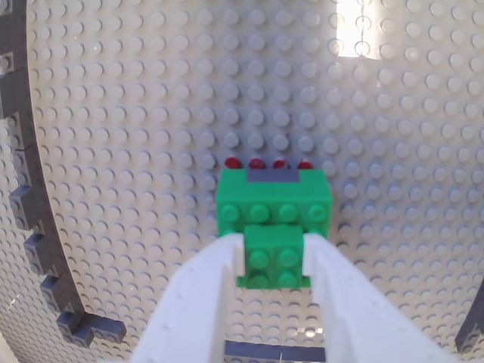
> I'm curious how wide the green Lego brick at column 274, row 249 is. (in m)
Around 0.016 m
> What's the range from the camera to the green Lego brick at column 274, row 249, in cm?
Around 11.2 cm
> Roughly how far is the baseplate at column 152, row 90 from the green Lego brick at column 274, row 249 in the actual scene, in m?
Around 0.067 m
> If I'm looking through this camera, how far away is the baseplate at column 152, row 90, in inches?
Around 5.3 in
